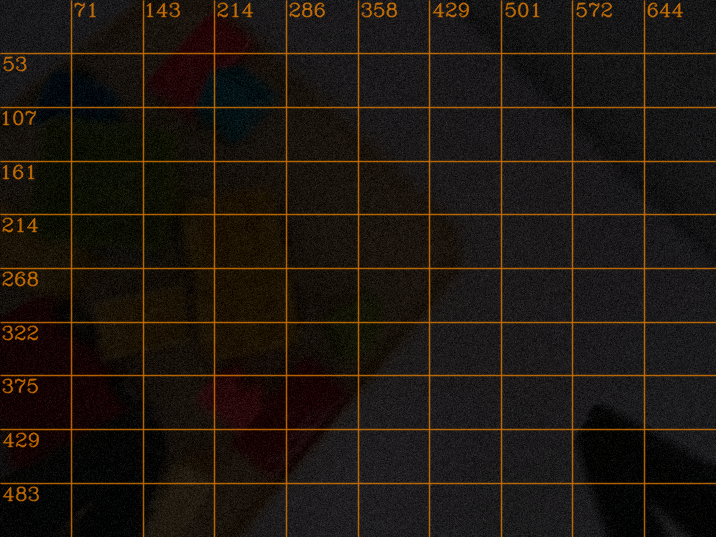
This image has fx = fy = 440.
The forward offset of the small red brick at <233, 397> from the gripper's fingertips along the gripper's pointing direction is 11.3 cm.
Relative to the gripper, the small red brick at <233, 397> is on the left.
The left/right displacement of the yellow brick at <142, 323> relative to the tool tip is 12.6 cm to the left.
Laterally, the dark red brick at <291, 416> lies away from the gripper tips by 4.5 cm to the left.
